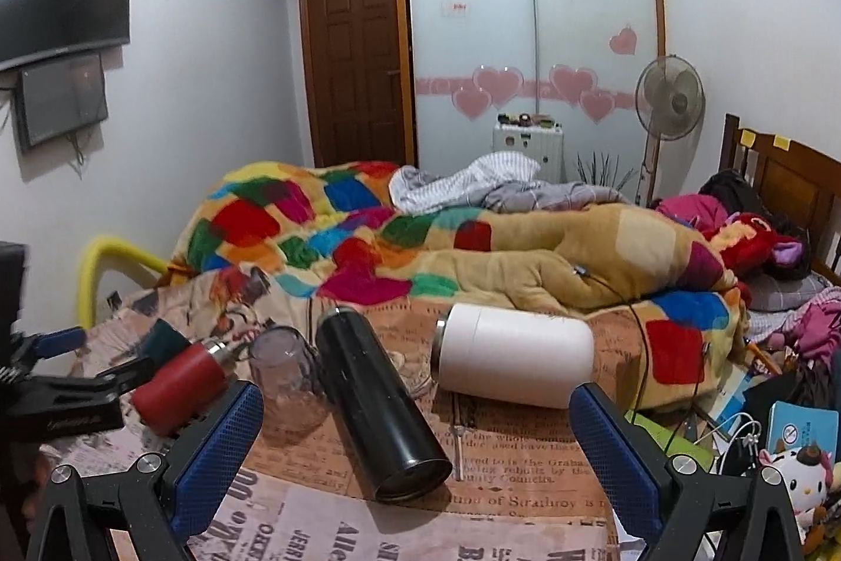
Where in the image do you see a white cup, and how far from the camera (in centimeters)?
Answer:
(513, 361), 29 cm
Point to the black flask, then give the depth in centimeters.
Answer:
(378, 405), 27 cm
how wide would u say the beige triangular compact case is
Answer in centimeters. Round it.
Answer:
Not visible.
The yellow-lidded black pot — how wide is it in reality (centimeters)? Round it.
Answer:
No yellow-lidded black pot in this image.
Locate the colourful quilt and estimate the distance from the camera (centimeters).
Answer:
(365, 230), 84 cm
